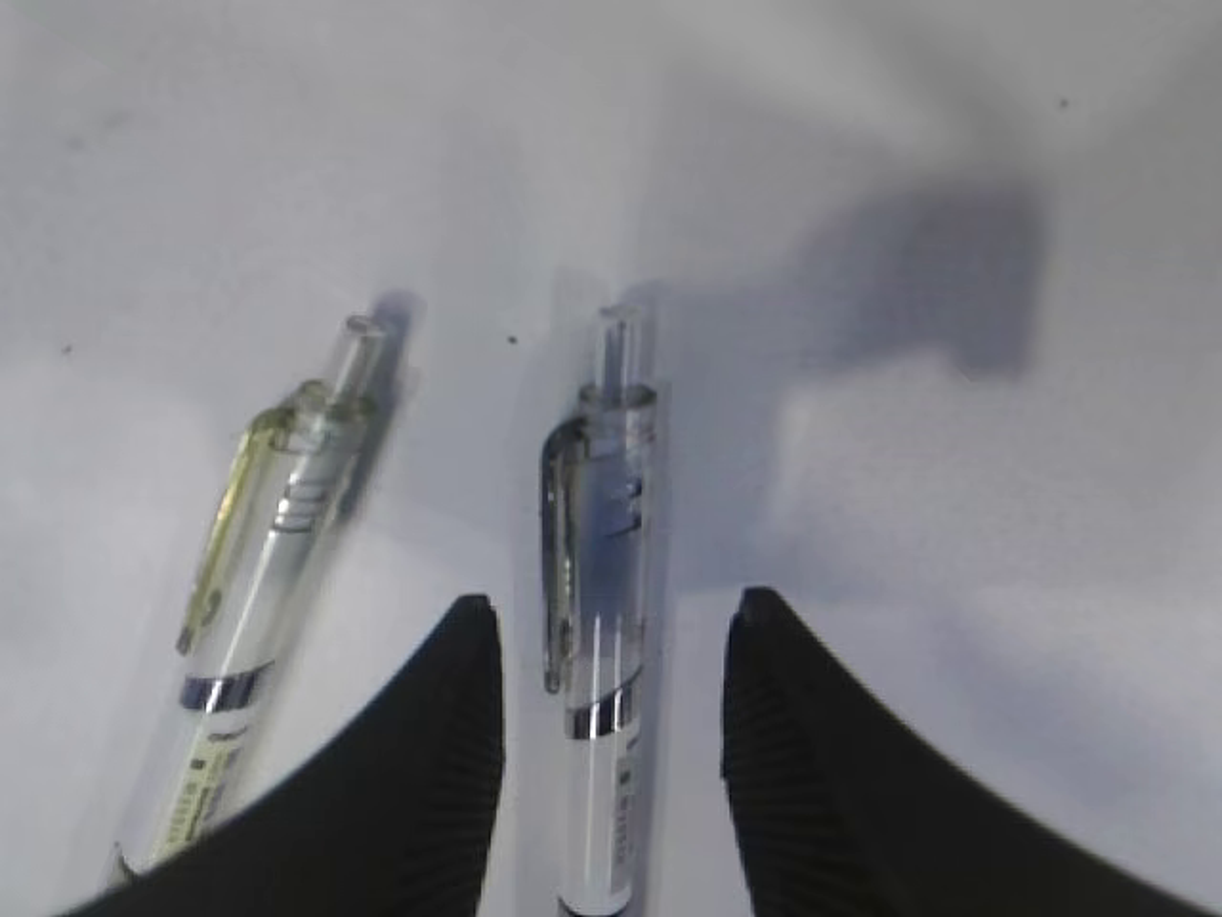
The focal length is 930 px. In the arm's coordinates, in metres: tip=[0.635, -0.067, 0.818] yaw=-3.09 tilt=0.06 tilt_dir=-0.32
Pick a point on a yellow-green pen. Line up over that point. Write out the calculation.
Yellow-green pen: pixel (275, 554)
Going straight down, the gripper lands at: (608, 574)
Error right in the picture ~ -0.047 m
Error up in the picture ~ 0.002 m
Picture right, in the arm's axes = (cos(yaw), sin(yaw)) = (cos(-3.09), sin(-3.09)) = (-0.999, -0.052)
Picture up, in the arm's axes = (-sin(yaw), cos(yaw)) = (0.052, -0.999)
Move = error right * picture right + error up * picture up = -0.047 * (-0.999, -0.052) + 0.002 * (0.052, -0.999) = (0.047, 0.000) m
Goal = tip + move = (0.635, -0.067) + (0.047, 0.000) = (0.682, -0.067) m
Length of the move = sqrt(0.047**2 + 0.000**2) = 0.047 m
Lined up already (within 0.02 m)? 0.047 >= 0.02, so no
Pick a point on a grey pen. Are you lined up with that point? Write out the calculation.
Grey pen: pixel (606, 514)
Going straight down, the gripper lands at: (608, 574)
Error right in the picture ~ -0.001 m
Error up in the picture ~ 0.009 m
Picture right, in the arm's axes = (cos(yaw), sin(yaw)) = (cos(-3.09), sin(-3.09)) = (-0.999, -0.052)
Picture up, in the arm's axes = (-sin(yaw), cos(yaw)) = (0.052, -0.999)
Move = error right * picture right + error up * picture up = -0.001 * (-0.999, -0.052) + 0.009 * (0.052, -0.999) = (0.001, -0.009) m
Goal = tip + move = (0.635, -0.067) + (0.001, -0.009) = (0.636, -0.076) m
Length of the move = sqrt(0.001**2 + (-0.009)**2) = 0.009 m
Lined up (within 0.02 m)? 0.009 < 0.02, so yes
